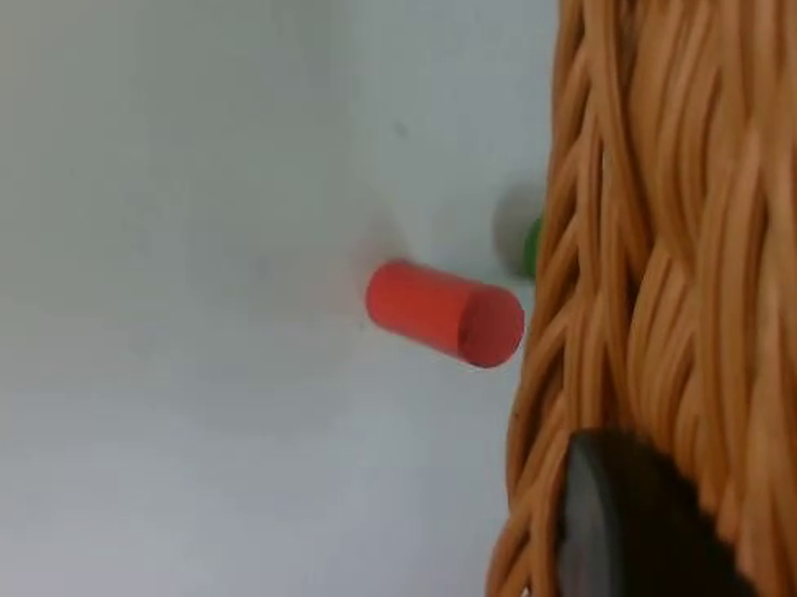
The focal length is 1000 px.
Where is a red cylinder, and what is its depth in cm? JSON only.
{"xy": [472, 320], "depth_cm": 35.0}
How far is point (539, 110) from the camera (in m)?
0.432
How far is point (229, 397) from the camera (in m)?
0.377
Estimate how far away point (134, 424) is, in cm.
36.1
